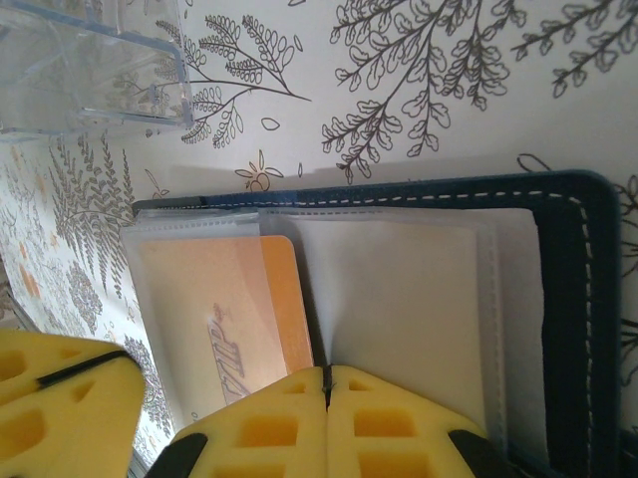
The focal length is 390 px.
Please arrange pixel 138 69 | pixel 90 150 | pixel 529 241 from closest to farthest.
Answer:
pixel 529 241, pixel 138 69, pixel 90 150

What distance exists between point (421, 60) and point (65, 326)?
0.390m

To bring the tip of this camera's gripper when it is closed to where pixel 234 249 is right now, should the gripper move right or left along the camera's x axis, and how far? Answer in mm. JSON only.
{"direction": "left", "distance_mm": 23}

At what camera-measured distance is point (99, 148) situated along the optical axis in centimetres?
17.8

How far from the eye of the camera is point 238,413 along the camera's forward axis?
0.231 feet

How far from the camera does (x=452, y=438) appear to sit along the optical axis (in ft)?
0.199

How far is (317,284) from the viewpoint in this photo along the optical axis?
3.63 inches

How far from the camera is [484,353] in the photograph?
0.069 meters

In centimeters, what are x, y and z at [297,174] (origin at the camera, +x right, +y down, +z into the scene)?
(-0.6, -1.5, 9.5)

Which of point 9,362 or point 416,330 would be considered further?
point 9,362

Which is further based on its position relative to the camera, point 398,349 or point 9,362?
point 9,362

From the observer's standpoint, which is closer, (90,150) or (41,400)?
(41,400)

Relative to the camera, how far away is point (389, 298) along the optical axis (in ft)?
0.260

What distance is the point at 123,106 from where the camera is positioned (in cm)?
14.9

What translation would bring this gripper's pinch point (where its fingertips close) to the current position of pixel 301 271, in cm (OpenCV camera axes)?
(-0.6, -2.8, 0.1)

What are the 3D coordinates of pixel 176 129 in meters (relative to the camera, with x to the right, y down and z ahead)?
(-0.048, -0.036, 0.127)

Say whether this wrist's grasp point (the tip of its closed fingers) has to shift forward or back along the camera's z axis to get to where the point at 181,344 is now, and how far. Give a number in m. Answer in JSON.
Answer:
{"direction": "forward", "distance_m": 0.036}

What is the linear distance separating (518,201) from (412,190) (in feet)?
0.063

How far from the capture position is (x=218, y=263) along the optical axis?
0.336 ft

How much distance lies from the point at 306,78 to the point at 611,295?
2.72 inches

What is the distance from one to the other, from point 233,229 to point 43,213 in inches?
10.56

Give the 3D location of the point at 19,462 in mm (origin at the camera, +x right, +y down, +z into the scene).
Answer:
(-66, 49, 84)

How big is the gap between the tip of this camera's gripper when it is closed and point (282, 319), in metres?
0.019

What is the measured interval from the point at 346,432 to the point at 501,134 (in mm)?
54

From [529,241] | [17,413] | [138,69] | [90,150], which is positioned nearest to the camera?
[529,241]

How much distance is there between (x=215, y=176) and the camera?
11.9cm

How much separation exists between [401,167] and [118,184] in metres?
0.146
